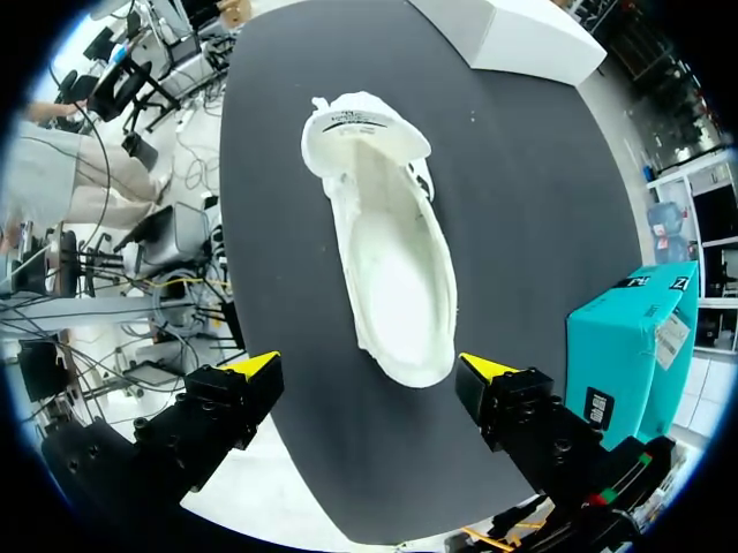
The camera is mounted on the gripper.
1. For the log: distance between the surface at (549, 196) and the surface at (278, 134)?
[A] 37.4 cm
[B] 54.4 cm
[A]
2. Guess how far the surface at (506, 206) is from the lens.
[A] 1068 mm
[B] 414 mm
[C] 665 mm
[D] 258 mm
[D]
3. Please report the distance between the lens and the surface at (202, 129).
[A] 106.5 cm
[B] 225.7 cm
[A]
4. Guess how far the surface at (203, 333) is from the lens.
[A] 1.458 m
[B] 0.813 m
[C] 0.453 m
[B]
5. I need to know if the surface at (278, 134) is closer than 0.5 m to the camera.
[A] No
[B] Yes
[B]
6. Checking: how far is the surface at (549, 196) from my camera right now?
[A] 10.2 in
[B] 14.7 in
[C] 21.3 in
[A]
